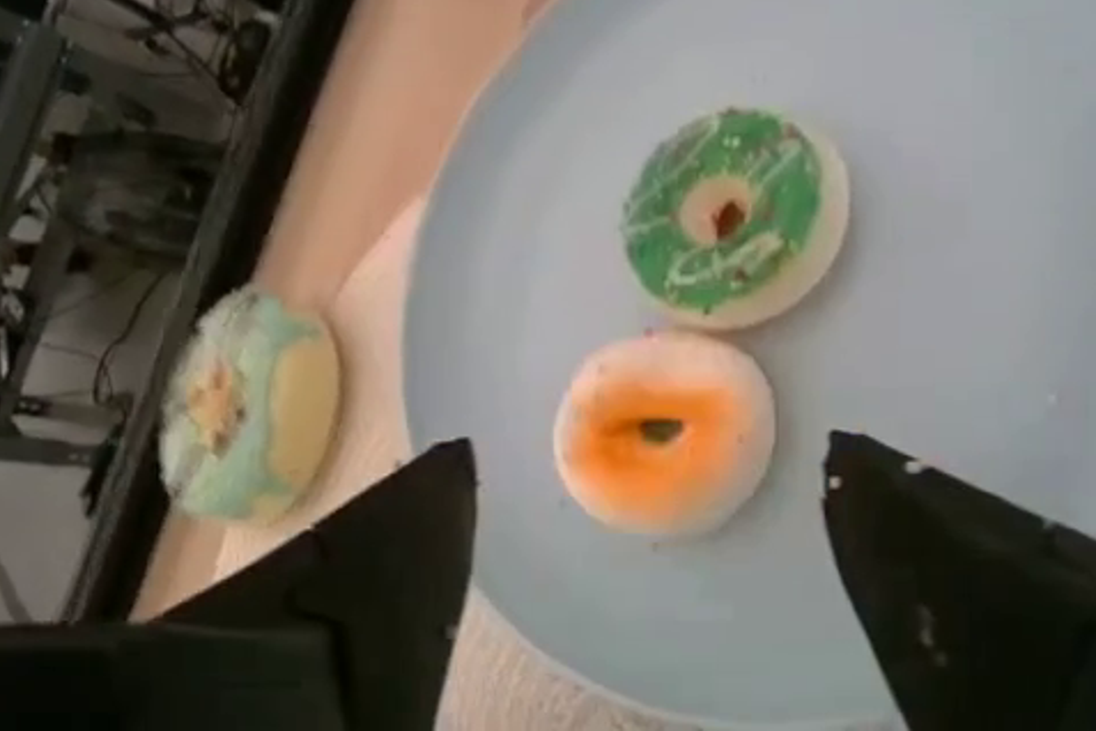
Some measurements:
Prompt: Can you tell me which is farther away, the light blue plate at pixel column 1030, row 336 or the green-iced donut at pixel column 734, row 226?
Response: the green-iced donut

Prompt: Determine the physical width of the yellow-iced donut at pixel column 667, row 417. (in millimetres) Roughly is fine. Write numbers in words.
Response: forty-nine millimetres

Prompt: Could you tell me how far apart the yellow-iced donut at pixel column 667, row 417 and the light blue plate at pixel column 1030, row 336 really are? (in millimetres) Roughly is fine. Write numbers in words.
Response: seventy millimetres

